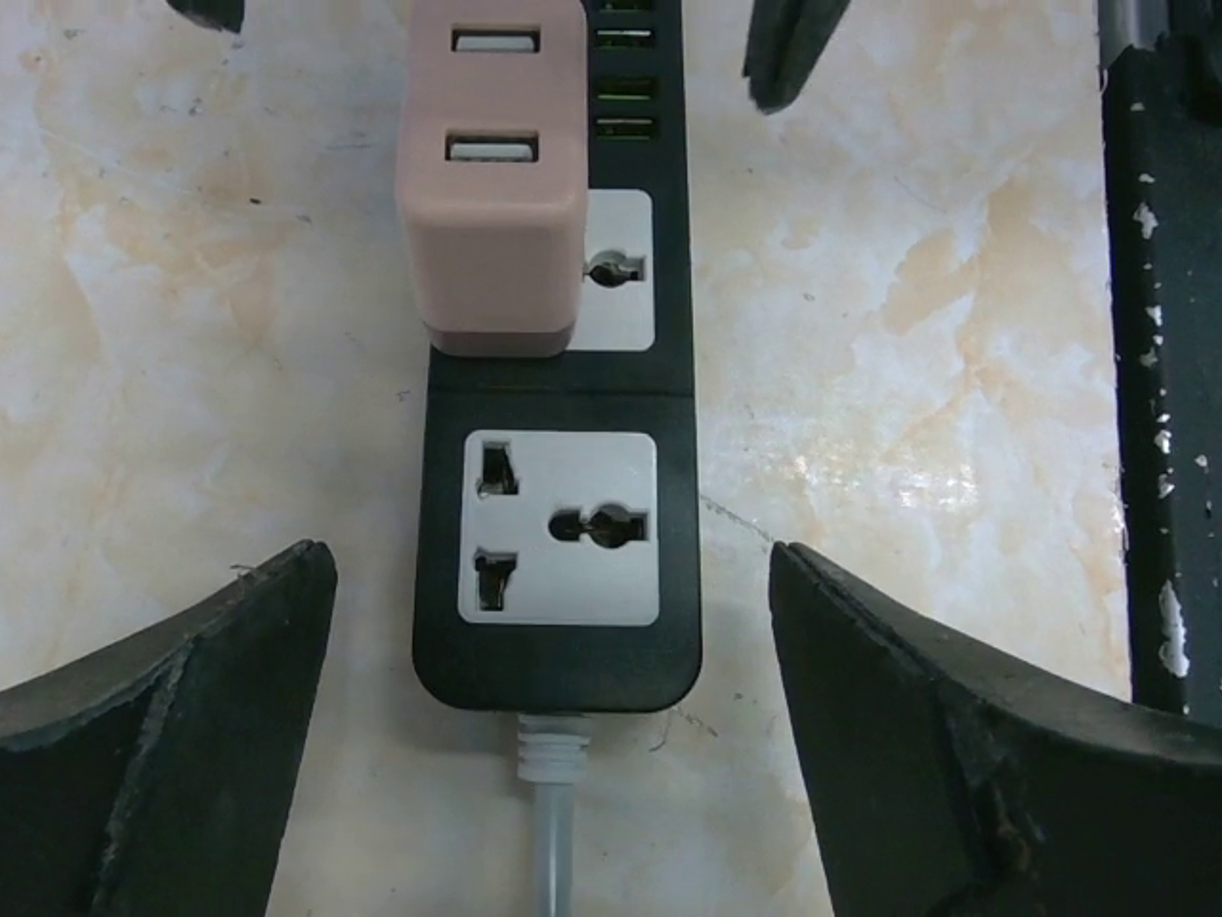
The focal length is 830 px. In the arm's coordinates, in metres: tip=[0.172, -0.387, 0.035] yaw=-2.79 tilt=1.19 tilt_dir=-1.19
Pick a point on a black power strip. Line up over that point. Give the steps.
Black power strip: pixel (491, 667)
Where the gripper would land: (548, 565)
Gap right in the image ~ -0.009 m
Gap up in the image ~ -0.018 m
Image right, in the arm's axes = (cos(yaw), sin(yaw)) = (cos(-2.79), sin(-2.79)) = (-0.939, -0.344)
Image up, in the arm's axes = (-sin(yaw), cos(yaw)) = (0.344, -0.939)
Move = gap right * image right + gap up * image up = -0.009 * (-0.939, -0.344) + (-0.018) * (0.344, -0.939) = (0.002, 0.020) m
Target = tip + move = (0.172, -0.387) + (0.002, 0.020) = (0.174, -0.367) m
Length of the move = sqrt(0.002**2 + 0.020**2) = 0.02010 m
Already lined up (within 0.02 m)? 0.02010 >= 0.02, so no
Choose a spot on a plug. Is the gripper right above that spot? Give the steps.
Plug: pixel (491, 176)
Where the gripper would land: (548, 565)
Gap right in the image ~ -0.004 m
Gap up in the image ~ 0.041 m
Image right, in the arm's axes = (cos(yaw), sin(yaw)) = (cos(-2.79), sin(-2.79)) = (-0.939, -0.344)
Image up, in the arm's axes = (-sin(yaw), cos(yaw)) = (0.344, -0.939)
Move = gap right * image right + gap up * image up = -0.004 * (-0.939, -0.344) + 0.041 * (0.344, -0.939) = (0.018, -0.037) m
Target = tip + move = (0.172, -0.387) + (0.018, -0.037) = (0.190, -0.424) m
Length of the move = sqrt(0.018**2 + (-0.037)**2) = 0.041 m
Lined up (within 0.02 m)? 0.041 >= 0.02, so no
